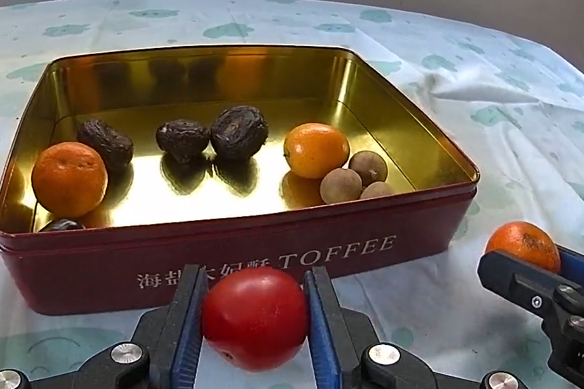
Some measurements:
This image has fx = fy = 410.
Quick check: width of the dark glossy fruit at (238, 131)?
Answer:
Approximately 4 cm.
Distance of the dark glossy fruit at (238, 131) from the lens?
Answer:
25 cm from the camera.
